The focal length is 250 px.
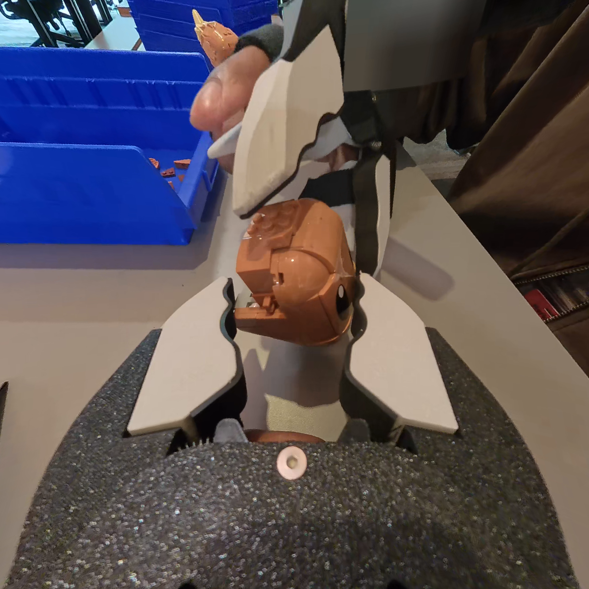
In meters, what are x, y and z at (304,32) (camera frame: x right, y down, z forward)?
(0.004, -0.098, 0.093)

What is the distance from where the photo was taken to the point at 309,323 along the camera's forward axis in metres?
0.111

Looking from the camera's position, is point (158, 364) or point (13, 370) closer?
point (158, 364)

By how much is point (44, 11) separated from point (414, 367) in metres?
4.835

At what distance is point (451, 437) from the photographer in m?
0.058

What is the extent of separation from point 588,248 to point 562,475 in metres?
0.169

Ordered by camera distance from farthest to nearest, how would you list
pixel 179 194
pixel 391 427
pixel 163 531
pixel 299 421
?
pixel 179 194, pixel 299 421, pixel 391 427, pixel 163 531

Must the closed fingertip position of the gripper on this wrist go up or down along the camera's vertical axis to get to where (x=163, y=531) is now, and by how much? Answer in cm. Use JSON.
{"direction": "down", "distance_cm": 4.9}

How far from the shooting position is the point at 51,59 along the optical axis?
0.905 ft

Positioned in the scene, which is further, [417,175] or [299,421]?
[417,175]

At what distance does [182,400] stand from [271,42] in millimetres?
170

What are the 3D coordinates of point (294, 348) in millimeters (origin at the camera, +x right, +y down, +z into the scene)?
(0, 43, 194)

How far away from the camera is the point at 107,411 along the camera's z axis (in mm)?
63

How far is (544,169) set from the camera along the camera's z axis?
0.715 ft

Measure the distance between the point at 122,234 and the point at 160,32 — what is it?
72.1cm

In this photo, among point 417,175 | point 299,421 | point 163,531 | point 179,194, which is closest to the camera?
point 163,531

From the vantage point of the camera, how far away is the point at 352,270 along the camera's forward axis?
132 millimetres

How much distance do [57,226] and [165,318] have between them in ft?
0.451

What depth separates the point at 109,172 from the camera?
0.175m

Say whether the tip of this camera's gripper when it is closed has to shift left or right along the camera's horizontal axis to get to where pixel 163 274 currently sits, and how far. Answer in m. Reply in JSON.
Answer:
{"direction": "left", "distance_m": 0.122}

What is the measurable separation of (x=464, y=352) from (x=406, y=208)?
17.9 cm

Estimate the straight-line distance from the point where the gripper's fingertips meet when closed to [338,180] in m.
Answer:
0.081

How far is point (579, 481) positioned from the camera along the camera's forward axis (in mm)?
151

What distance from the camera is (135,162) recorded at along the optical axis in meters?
0.169

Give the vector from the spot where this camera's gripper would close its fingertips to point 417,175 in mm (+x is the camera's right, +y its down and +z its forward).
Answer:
(169, -153, 193)

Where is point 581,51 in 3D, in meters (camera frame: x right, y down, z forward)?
(0.222, -0.189, 0.192)

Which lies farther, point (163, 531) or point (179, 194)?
point (179, 194)
